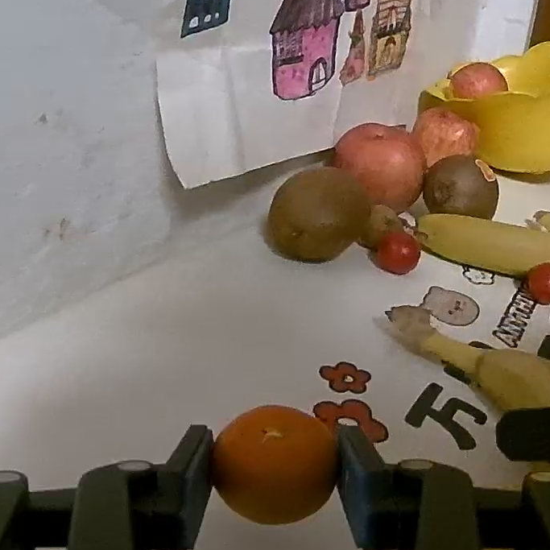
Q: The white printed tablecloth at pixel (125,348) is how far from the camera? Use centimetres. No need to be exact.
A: 24 cm
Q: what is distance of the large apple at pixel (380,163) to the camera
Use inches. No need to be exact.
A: 15 in
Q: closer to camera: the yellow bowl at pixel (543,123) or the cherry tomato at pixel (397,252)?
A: the cherry tomato
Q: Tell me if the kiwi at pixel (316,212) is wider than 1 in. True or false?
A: true
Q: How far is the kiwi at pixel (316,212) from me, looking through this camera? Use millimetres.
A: 322 mm
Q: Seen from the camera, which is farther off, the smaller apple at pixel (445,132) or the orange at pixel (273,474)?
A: the smaller apple
